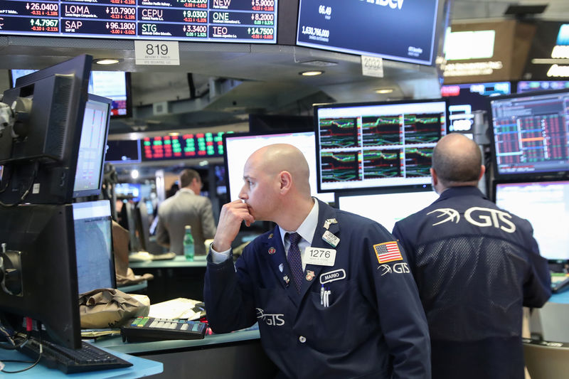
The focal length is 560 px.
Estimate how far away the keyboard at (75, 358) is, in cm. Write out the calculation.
Edges: (26, 356), (132, 363)
Physical size ~ 28.4 cm
Size in the image = sqrt((132 - 26)**2 + (363 - 356)**2) = 106 px
Distance from the camera = focal length * physical size / size in the image = 560 * 28.4 / 106 = 150.0 cm
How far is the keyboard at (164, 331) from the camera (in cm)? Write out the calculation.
Edges: (120, 330), (208, 326)
Physical size ~ 29.4 cm
Size in the image = sqrt((208 - 120)**2 + (330 - 326)**2) = 88 px
Distance from the camera = focal length * physical size / size in the image = 560 * 29.4 / 88 = 187.1 cm
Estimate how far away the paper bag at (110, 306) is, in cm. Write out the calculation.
Edges: (79, 308), (149, 308)
Physical size ~ 24.9 cm
Size in the image = 149 - 79 = 70 px
Distance from the camera = focal length * physical size / size in the image = 560 * 24.9 / 70 = 199.2 cm
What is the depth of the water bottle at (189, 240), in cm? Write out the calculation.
Edges: (187, 225), (189, 260)
Physical size ~ 30.8 cm
Size in the image = sqrt((189 - 187)**2 + (260 - 225)**2) = 35 px
Distance from the camera = focal length * physical size / size in the image = 560 * 30.8 / 35 = 492.8 cm
